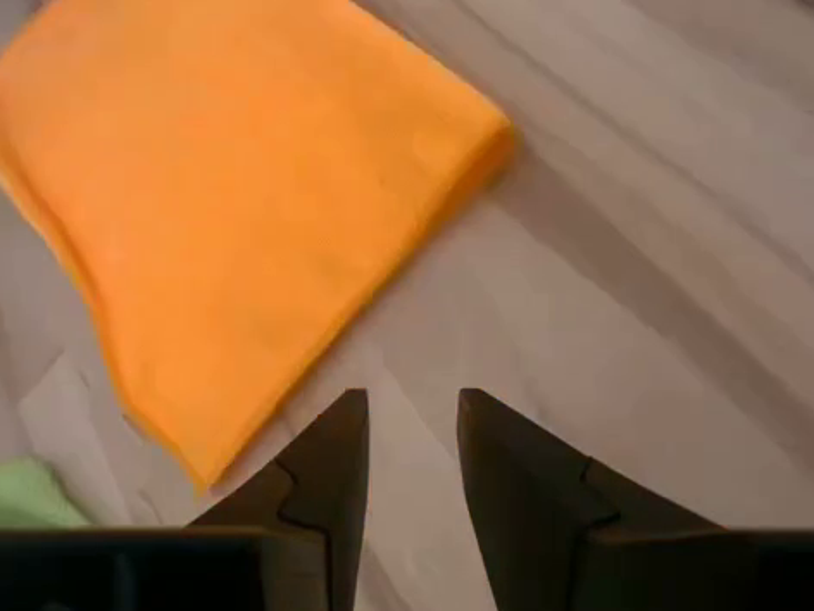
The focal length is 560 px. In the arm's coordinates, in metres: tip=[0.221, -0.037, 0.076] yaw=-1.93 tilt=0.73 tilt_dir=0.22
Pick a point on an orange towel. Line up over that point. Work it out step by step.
Orange towel: at (231, 145)
Where the gripper would land: (514, 423)
Error right in the image ≈ -0.123 m
Error up in the image ≈ 0.129 m
Image right, in the arm's axes = (cos(yaw), sin(yaw)) = (cos(-1.93), sin(-1.93)) = (-0.352, -0.936)
Image up, in the arm's axes = (-sin(yaw), cos(yaw)) = (0.936, -0.352)
Move = error right * image right + error up * image up = -0.123 * (-0.352, -0.936) + 0.129 * (0.936, -0.352) = (0.164, 0.070) m
Target = tip + move = (0.221, -0.037) + (0.164, 0.070) = (0.385, 0.033) m
Distance to move = sqrt(0.164^2 + 0.070^2) = 0.178 m
Lined up to begin with (within 0.02 m)? 0.178 >= 0.02, so no
